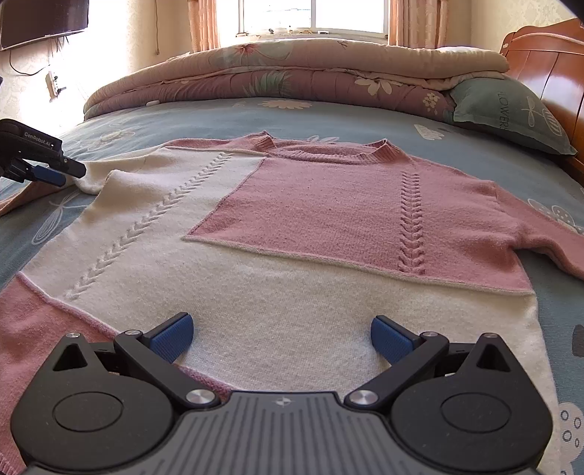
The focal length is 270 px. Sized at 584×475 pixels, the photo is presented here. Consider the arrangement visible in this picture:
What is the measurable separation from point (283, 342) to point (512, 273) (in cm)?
18.9

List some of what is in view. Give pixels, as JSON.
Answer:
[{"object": "wooden headboard", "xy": [552, 72]}, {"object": "wall TV", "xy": [44, 19]}, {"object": "teal pillow", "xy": [507, 112]}]

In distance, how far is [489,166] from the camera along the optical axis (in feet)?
1.32

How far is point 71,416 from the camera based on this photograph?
0.116 feet

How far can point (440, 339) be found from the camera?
8.0cm

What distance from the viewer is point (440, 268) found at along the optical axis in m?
0.18

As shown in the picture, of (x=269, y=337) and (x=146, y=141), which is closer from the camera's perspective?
(x=269, y=337)

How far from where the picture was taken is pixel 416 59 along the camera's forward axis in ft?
2.20

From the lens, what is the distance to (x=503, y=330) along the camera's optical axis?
0.437 feet

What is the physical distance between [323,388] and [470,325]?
102mm

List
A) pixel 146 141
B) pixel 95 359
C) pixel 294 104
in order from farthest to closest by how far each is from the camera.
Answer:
1. pixel 294 104
2. pixel 146 141
3. pixel 95 359

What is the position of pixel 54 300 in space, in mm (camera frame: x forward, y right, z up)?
(147, -179, -45)

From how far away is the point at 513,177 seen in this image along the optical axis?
1.239 feet

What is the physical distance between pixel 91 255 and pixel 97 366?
0.589 ft

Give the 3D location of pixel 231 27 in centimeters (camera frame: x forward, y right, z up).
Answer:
(203.3, -54.6, 201.2)

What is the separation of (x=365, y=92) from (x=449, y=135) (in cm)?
32.4

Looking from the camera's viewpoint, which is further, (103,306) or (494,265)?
(494,265)

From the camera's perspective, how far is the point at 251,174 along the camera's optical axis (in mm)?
316
